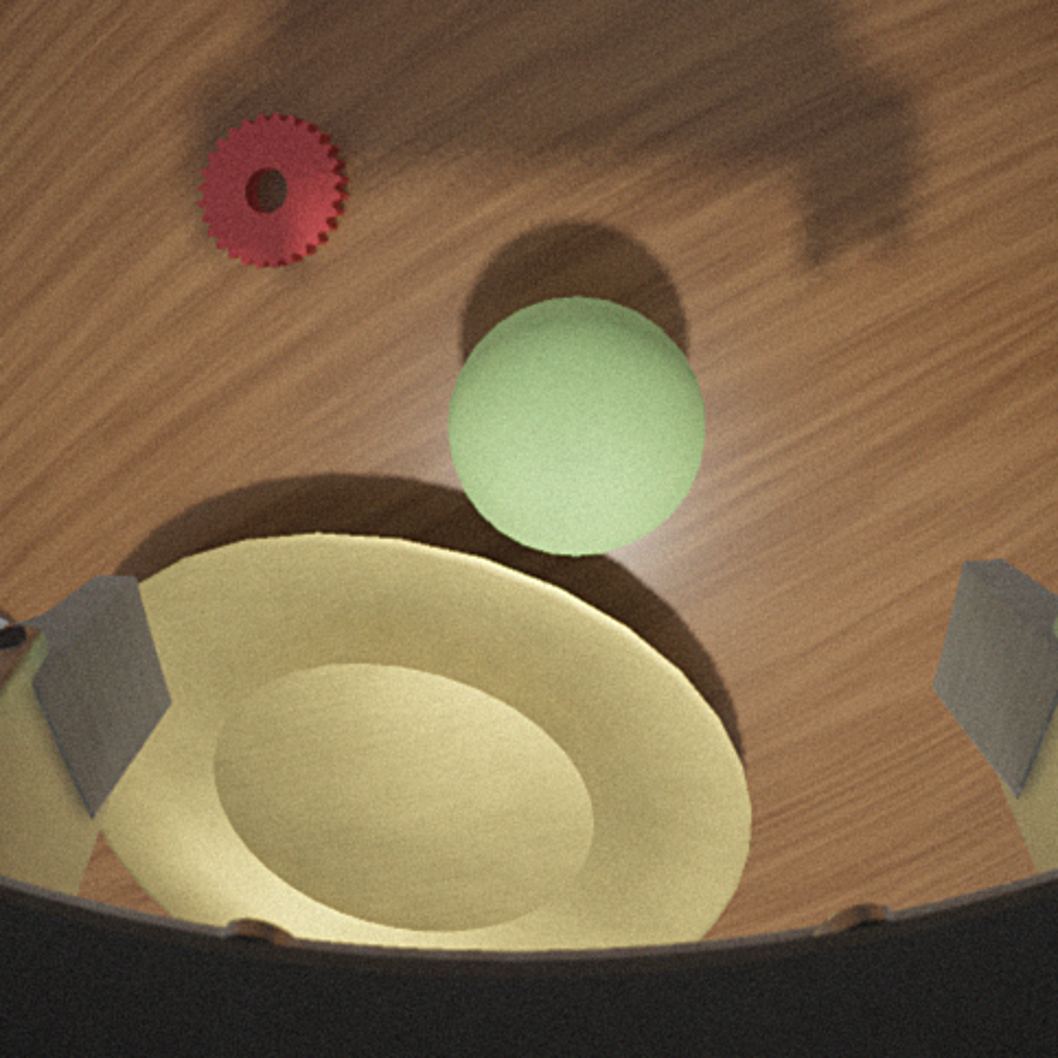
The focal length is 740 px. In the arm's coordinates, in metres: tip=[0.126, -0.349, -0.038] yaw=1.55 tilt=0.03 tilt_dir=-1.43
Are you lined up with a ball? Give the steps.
Ball: at (577, 426)
Spot straight below the gripper: (555, 500)
Error right in the image ≈ 0.005 m
Error up in the image ≈ 0.014 m
Image right, in the arm's axes = (cos(yaw), sin(yaw)) = (cos(1.55), sin(1.55)) = (0.021, 1.000)
Image up, in the arm's axes = (-sin(yaw), cos(yaw)) = (-1.000, 0.021)
Move = error right · image right + error up · image up = 0.005 · (0.021, 1.000) + 0.014 · (-1.000, 0.021) = (-0.014, 0.005) m
Target = tip + move = (0.126, -0.349) + (-0.014, 0.005) = (0.112, -0.344) m
Distance to move = √((-0.014)² + 0.005²) = 0.015 m
Lined up (within 0.02 m)? 0.015 < 0.02, so yes
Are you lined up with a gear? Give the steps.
Gear: at (303, 200)
Spot straight below the gripper: (555, 500)
Error right in the image ≈ -0.061 m
Error up in the image ≈ 0.060 m
Image right, in the arm's axes = (cos(yaw), sin(yaw)) = (cos(1.55), sin(1.55)) = (0.021, 1.000)
Image up, in the arm's axes = (-sin(yaw), cos(yaw)) = (-1.000, 0.021)
Move = error right · image right + error up · image up = -0.061 · (0.021, 1.000) + 0.060 · (-1.000, 0.021) = (-0.061, -0.060) m
Target = tip + move = (0.126, -0.349) + (-0.061, -0.060) = (0.065, -0.409) m
Distance to move = √((-0.061)² + (-0.060)²) = 0.086 m
Lined up (within 0.02 m)? 0.086 ≥ 0.02, so no
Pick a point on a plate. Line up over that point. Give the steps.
Plate: at (421, 756)
Spot straight below the gripper: (555, 500)
Error right in the image ≈ -0.046 m
Error up in the image ≈ -0.110 m
Image right, in the arm's axes = (cos(yaw), sin(yaw)) = (cos(1.55), sin(1.55)) = (0.021, 1.000)
Image up, in the arm's axes = (-sin(yaw), cos(yaw)) = (-1.000, 0.021)
Move = error right · image right + error up · image up = -0.046 · (0.021, 1.000) + (-0.110) · (-1.000, 0.021) = (0.109, -0.048) m
Target = tip + move = (0.126, -0.349) + (0.109, -0.048) = (0.235, -0.397) m
Distance to move = √(0.109² + (-0.048)²) = 0.119 m
Lined up to begin with (within 0.02 m)? 0.119 ≥ 0.02, so no
